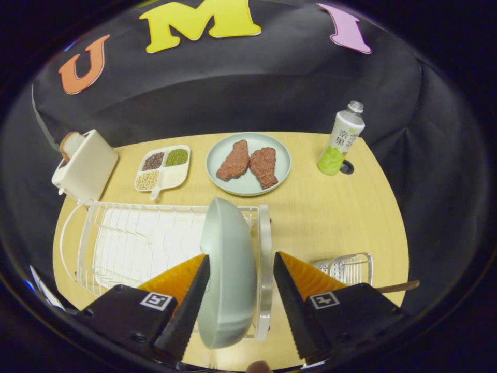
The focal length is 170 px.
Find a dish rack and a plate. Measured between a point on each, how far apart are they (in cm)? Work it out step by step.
Dish rack: at (140, 239), depth ≈ 31.6 cm
Plate: at (244, 187), depth ≈ 39.0 cm
Offset in the image plane ≈ 27.5 cm
Depth offset = 39.0 − 31.6 = 7.4 cm
Distance = √(offset in the image plane² + depth offset²) = √(27.5² + 7.4²) = 28.5 cm
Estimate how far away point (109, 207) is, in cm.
36.0
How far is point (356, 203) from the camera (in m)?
0.342
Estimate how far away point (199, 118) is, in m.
0.558
